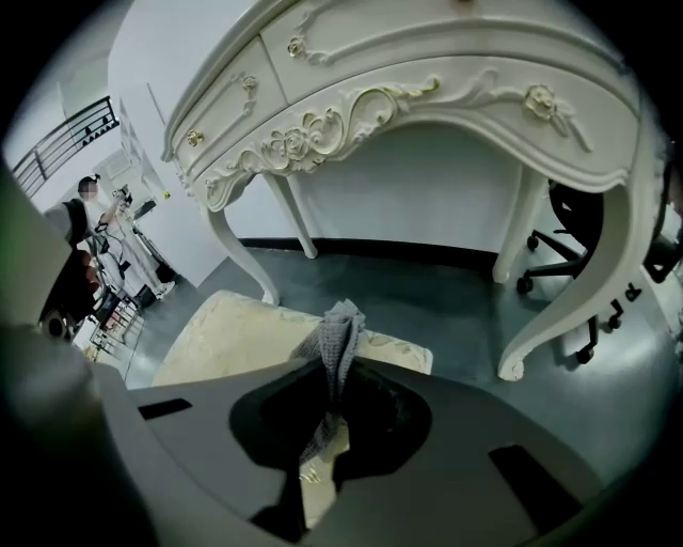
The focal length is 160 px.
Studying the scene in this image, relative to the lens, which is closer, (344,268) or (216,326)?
(216,326)

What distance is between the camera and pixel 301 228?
796mm

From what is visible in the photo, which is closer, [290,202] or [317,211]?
[290,202]

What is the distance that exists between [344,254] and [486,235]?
2.245ft

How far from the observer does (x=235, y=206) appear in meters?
1.030

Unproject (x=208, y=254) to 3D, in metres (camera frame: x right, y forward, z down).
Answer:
(-1.206, 1.231, -0.196)

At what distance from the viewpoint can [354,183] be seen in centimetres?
59.0

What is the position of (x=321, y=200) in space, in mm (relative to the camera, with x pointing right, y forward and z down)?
(-88, 715, -357)

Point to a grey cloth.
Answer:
[342, 325]

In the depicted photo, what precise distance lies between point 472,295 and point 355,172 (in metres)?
0.662

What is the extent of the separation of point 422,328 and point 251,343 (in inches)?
21.88

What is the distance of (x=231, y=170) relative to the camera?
23.1 centimetres

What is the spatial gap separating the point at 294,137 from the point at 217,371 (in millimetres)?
281

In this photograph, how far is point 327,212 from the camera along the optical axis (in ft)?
2.479

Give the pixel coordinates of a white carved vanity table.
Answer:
(426, 86)

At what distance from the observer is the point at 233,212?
1.088 m

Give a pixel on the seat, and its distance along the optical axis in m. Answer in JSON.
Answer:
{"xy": [229, 335], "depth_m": 0.158}

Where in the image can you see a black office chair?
(584,222)

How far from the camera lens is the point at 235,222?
46.84 inches

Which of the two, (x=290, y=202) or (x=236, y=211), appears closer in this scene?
(x=290, y=202)

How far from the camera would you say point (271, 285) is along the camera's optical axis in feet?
2.259
